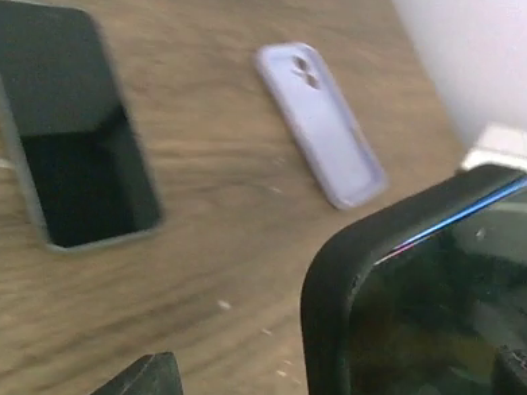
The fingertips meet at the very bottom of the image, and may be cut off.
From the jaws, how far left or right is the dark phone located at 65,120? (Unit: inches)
5.8 in left, approximately.
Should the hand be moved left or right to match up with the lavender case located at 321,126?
Pretty sure it's left.
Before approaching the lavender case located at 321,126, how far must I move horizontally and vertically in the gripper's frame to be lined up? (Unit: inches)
Move the gripper 0.4 in left and 2.9 in down.
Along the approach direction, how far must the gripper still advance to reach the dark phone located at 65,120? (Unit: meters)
Approx. 0.207 m.
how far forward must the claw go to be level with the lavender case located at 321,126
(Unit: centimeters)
Something like 37.6 cm.
